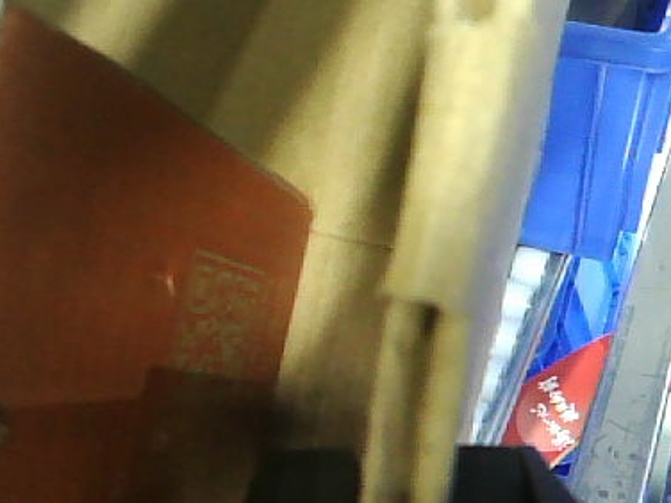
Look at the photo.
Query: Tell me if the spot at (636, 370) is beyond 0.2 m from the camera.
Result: yes
